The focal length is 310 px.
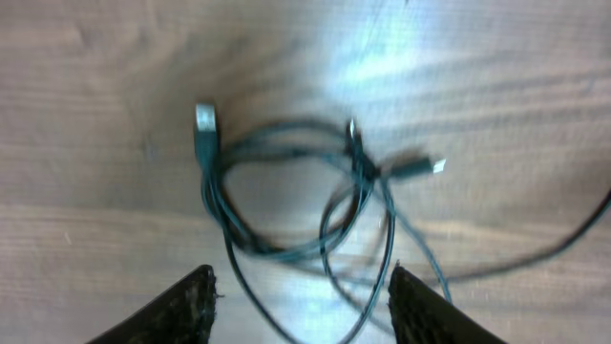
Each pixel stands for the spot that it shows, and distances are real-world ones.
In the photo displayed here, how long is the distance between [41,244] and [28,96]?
111mm

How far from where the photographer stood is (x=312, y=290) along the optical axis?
0.824ft

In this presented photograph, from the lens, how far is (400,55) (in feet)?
0.641

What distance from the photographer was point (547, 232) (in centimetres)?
23.9

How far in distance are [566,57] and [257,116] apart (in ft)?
0.668

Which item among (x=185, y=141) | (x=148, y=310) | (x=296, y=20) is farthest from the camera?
(x=185, y=141)

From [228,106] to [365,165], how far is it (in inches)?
3.96

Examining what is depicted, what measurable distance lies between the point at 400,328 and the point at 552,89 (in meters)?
0.208

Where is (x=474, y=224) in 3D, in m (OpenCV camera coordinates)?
(0.128, 0.039, 0.235)

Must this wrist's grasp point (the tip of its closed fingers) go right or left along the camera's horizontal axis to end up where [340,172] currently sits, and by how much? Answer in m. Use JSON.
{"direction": "right", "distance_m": 0.025}

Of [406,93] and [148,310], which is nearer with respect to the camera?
[148,310]

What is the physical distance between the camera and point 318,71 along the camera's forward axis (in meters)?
0.197

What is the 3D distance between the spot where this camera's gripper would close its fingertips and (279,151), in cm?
12.8

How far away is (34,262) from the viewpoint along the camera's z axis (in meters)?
0.236

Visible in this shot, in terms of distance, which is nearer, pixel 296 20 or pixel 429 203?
pixel 296 20

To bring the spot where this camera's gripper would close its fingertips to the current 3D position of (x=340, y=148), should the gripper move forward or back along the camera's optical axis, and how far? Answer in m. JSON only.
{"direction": "forward", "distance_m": 0.118}

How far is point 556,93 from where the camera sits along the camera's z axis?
0.205 metres

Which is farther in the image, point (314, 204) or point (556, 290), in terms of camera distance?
point (556, 290)

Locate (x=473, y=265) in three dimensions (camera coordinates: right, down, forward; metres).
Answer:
(0.134, 0.074, 0.247)

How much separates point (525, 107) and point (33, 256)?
373 mm

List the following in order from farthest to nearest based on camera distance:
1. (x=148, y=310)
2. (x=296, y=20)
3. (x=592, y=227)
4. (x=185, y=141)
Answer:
(x=592, y=227)
(x=185, y=141)
(x=296, y=20)
(x=148, y=310)

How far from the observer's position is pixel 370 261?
0.243 meters

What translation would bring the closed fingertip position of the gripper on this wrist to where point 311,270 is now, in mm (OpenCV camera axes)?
(5, 44, 149)

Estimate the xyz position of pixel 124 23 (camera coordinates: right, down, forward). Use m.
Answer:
(-0.110, -0.090, 0.185)

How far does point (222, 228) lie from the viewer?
0.231 metres

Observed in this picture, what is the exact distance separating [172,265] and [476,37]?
0.876ft

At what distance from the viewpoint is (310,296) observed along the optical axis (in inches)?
9.96
